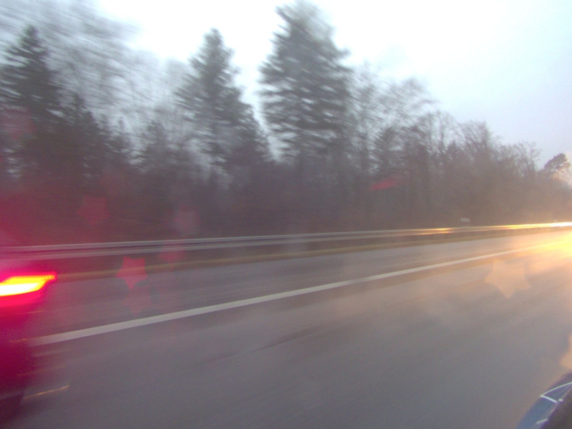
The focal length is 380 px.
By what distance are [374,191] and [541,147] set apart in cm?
5669

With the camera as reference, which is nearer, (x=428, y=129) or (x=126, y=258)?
(x=126, y=258)

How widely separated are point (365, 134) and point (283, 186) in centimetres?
2942

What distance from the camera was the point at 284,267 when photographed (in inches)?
407

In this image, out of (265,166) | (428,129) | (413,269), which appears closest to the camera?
(413,269)

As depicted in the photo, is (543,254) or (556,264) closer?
(556,264)

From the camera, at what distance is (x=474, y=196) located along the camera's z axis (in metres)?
46.0

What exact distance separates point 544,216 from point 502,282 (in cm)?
6171

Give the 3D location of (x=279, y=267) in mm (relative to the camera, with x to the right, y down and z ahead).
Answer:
(-183, 1410, 10407)

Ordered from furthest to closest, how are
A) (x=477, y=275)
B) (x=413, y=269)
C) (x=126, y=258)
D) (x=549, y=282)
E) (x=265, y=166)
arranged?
(x=265, y=166), (x=126, y=258), (x=413, y=269), (x=477, y=275), (x=549, y=282)

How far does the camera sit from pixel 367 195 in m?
49.2

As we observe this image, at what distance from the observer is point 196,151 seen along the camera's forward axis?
1694 centimetres

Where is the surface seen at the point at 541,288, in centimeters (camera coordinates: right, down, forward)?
(513, 143, 813)

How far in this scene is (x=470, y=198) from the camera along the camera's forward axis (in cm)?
4393

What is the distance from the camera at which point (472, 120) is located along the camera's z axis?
7262 cm

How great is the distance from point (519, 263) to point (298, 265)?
7114 millimetres

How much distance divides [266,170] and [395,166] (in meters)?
27.3

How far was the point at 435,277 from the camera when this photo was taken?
901 centimetres

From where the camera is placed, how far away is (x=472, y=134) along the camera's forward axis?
236 ft

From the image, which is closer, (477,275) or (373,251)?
(477,275)

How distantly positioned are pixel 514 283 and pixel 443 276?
4.47 ft

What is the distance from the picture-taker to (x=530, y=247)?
1820 cm

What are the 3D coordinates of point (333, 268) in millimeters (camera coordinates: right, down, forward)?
(1243, 1403, 10272)
